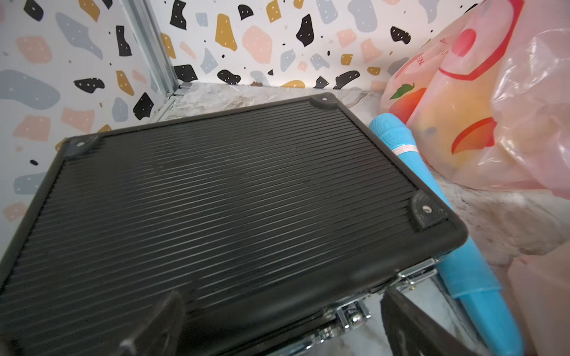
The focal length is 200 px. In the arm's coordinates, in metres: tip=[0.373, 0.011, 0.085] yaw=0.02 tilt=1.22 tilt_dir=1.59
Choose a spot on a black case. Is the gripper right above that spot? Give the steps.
Black case: pixel (216, 191)
Going straight down, the gripper lands at: (281, 306)
Error right in the picture ≈ -0.050 m
Error up in the picture ≈ 0.073 m
Picture right, in the arm's axes = (cos(yaw), sin(yaw)) = (cos(0.02), sin(0.02)) = (1.000, 0.020)
Picture up, in the arm's axes = (-sin(yaw), cos(yaw)) = (-0.020, 1.000)
Move = error right · picture right + error up · picture up = -0.050 · (1.000, 0.020) + 0.073 · (-0.020, 1.000) = (-0.051, 0.072) m
New position = tip + move = (0.373, 0.011) + (-0.051, 0.072) = (0.322, 0.083) m
Distance to move = √((-0.051)² + 0.072²) = 0.088 m
Lined up (within 0.02 m)? 0.088 ≥ 0.02, so no
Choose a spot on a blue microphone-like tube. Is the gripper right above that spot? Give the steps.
Blue microphone-like tube: pixel (470, 270)
Going straight down, the gripper lands at: (281, 306)
Error right in the picture ≈ 0.142 m
Error up in the picture ≈ 0.030 m
Picture right, in the arm's axes = (cos(yaw), sin(yaw)) = (cos(0.02), sin(0.02)) = (1.000, 0.020)
Picture up, in the arm's axes = (-sin(yaw), cos(yaw)) = (-0.020, 1.000)
Move = error right · picture right + error up · picture up = 0.142 · (1.000, 0.020) + 0.030 · (-0.020, 1.000) = (0.141, 0.033) m
New position = tip + move = (0.373, 0.011) + (0.141, 0.033) = (0.514, 0.044) m
Distance to move = √(0.141² + 0.033²) = 0.145 m
Lined up (within 0.02 m)? 0.145 ≥ 0.02, so no
